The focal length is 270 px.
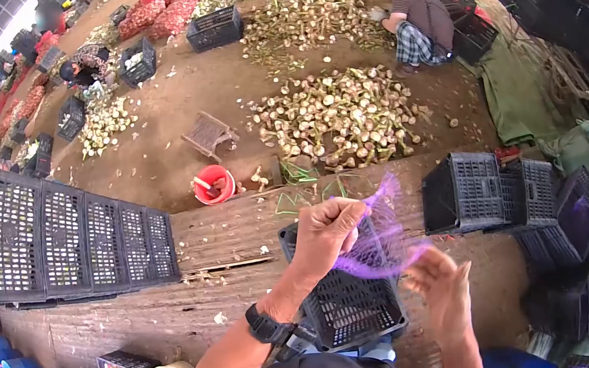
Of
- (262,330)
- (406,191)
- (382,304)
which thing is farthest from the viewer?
(406,191)

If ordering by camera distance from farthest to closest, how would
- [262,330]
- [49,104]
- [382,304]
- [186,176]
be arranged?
[49,104], [186,176], [382,304], [262,330]

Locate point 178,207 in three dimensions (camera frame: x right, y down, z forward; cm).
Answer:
(-79.7, 15.3, 173.1)

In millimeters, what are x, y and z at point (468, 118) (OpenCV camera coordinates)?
(1205, -489, 1547)

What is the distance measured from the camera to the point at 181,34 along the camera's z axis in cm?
227.8

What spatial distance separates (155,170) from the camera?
180.9cm

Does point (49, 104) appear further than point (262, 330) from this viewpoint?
Yes

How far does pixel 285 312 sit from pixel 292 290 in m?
0.037

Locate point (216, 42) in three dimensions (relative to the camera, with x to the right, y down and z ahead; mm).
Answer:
(-649, -1234, 2016)

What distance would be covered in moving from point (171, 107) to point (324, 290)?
1.780 meters

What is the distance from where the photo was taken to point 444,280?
0.332m

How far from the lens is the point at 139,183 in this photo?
5.868 ft

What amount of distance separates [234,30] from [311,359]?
2.309 m

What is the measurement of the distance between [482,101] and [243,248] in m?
1.950

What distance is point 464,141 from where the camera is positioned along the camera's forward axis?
4.787 feet

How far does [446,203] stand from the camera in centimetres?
97.7

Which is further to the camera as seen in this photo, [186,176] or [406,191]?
[186,176]

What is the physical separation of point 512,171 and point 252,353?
49.15 inches

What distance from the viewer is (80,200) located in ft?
2.840

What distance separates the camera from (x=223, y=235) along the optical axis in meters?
1.448

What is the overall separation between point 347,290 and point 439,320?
698 mm

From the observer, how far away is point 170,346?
1.317 meters

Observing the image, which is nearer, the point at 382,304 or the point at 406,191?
the point at 382,304
